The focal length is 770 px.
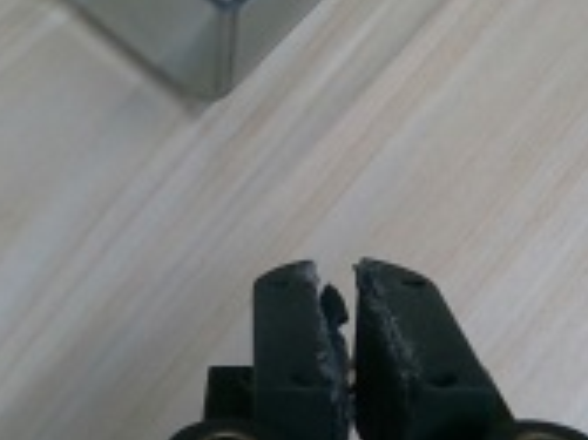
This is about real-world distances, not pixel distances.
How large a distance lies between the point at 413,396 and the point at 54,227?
10.9 centimetres

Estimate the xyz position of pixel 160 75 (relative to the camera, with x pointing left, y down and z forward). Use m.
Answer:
(0.031, -0.033, 0.177)

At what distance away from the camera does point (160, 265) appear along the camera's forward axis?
0.163 metres

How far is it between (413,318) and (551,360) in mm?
91

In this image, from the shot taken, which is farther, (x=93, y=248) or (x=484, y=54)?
(x=484, y=54)

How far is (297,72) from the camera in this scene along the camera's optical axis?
7.14 inches

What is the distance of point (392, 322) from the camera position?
8.6 centimetres

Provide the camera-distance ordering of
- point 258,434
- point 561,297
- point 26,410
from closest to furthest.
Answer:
point 258,434 → point 26,410 → point 561,297

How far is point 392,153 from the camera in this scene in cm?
17.7

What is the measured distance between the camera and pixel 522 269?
6.76 inches

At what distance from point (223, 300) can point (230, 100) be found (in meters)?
0.047

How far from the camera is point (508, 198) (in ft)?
0.580

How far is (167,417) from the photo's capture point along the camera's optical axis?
0.153 meters

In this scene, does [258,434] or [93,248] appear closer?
[258,434]

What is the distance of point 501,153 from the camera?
0.592 feet

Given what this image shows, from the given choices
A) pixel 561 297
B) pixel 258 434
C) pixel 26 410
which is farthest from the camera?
pixel 561 297

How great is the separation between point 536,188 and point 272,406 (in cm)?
12.0

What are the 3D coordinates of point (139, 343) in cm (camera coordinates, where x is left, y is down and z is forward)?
(3.2, 2.6, 15.7)

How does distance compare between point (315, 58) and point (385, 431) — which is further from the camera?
point (315, 58)

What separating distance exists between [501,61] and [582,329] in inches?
2.62

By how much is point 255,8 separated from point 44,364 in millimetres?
82

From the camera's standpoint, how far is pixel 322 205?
0.171 metres

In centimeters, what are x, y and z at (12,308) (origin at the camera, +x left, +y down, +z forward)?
(5.9, 1.8, 15.6)
